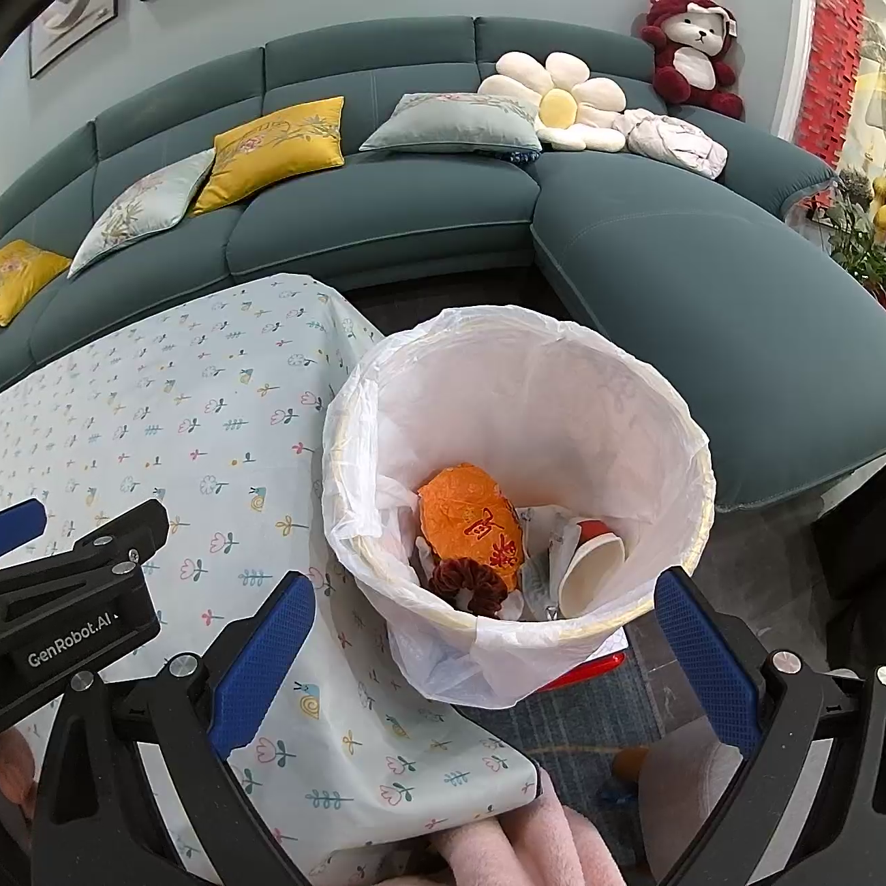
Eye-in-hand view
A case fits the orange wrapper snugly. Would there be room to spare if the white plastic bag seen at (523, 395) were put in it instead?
No.

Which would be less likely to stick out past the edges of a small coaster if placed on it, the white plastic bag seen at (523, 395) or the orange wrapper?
The orange wrapper.

